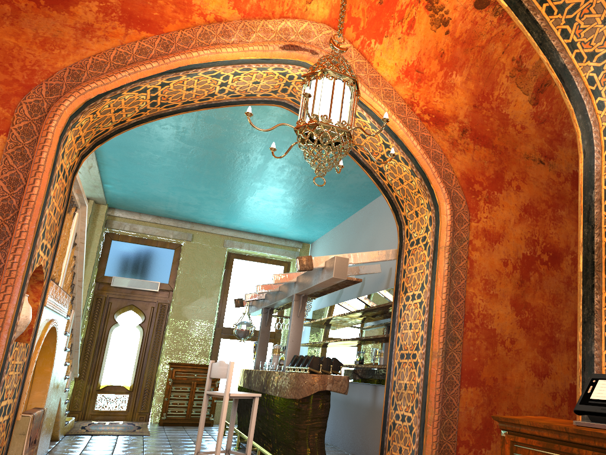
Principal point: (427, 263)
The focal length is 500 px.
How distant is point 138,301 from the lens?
11109 mm

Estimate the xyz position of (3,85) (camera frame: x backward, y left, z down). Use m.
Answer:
(-3.90, 3.28, -1.38)

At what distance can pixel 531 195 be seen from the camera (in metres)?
6.36

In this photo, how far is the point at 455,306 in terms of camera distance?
554cm

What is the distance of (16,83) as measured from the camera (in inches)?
155

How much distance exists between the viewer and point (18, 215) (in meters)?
3.78

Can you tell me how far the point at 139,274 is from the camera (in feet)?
36.5

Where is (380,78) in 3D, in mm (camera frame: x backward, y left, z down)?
(-5483, 517, -2012)

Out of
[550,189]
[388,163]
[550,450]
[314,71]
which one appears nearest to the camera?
[550,450]

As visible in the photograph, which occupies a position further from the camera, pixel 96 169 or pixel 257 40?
pixel 96 169

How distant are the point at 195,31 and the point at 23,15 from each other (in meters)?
1.26

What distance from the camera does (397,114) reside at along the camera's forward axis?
18.2 feet

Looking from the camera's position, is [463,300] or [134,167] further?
[134,167]

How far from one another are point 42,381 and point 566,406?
19.9ft

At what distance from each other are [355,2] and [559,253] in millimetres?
3766

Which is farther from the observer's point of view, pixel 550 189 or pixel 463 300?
pixel 550 189

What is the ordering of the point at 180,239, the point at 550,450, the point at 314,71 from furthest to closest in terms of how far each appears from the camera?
the point at 180,239 → the point at 314,71 → the point at 550,450

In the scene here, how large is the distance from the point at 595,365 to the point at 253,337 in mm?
10112

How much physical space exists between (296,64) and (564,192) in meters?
3.68

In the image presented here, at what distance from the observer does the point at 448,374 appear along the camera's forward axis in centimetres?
535

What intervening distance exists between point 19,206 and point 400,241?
3.90 m

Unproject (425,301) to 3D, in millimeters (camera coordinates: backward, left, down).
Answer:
(-5687, -15, 430)

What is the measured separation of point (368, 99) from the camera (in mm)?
5401
